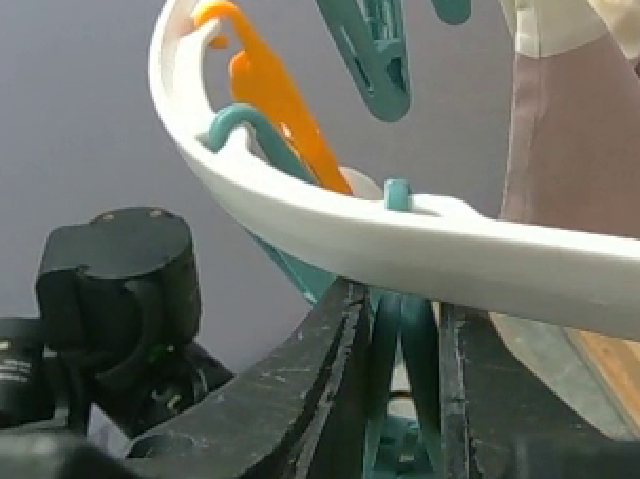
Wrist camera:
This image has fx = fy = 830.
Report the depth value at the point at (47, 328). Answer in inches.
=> The camera is 15.6 inches from the point at (47, 328).
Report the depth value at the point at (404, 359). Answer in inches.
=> The camera is 5.4 inches from the point at (404, 359).
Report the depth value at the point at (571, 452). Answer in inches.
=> The camera is 1.3 inches from the point at (571, 452).
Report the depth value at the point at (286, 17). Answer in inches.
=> The camera is 26.6 inches from the point at (286, 17).
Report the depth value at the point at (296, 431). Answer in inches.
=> The camera is 3.2 inches from the point at (296, 431).
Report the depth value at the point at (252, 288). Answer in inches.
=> The camera is 32.0 inches from the point at (252, 288).
